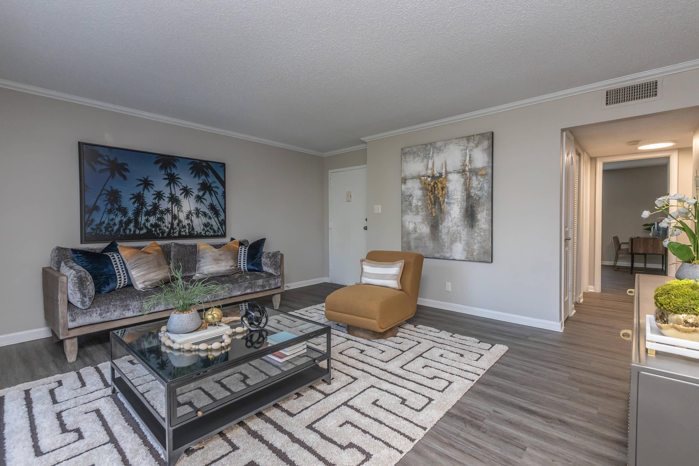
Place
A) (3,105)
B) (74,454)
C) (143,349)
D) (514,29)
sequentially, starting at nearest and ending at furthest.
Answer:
(74,454) → (143,349) → (514,29) → (3,105)

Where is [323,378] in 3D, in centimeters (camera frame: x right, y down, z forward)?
(-18, 101, 224)

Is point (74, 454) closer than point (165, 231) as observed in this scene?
Yes

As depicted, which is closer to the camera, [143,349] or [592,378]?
[143,349]

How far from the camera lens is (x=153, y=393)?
2105 millimetres

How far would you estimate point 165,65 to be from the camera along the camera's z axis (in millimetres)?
2670

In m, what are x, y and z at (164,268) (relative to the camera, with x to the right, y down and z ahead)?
(-1.96, 0.38, 3.43)

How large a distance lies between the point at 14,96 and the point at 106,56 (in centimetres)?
133

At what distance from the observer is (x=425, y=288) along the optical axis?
442cm

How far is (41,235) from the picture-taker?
126 inches

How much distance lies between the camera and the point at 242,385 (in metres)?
2.18

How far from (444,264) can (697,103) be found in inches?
106

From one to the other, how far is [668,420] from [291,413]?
1685mm

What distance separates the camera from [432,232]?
426cm

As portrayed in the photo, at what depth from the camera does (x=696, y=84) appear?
2682 mm

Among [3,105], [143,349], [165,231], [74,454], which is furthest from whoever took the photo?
[165,231]

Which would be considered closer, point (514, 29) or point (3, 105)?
point (514, 29)

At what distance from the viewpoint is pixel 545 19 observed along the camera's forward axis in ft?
6.87

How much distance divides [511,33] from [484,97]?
3.87ft

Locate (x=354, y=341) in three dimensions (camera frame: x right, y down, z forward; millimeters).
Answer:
(45, 1016, 3041)

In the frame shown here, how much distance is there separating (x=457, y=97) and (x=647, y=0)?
5.32ft

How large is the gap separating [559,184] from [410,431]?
291cm

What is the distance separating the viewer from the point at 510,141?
3.65 m
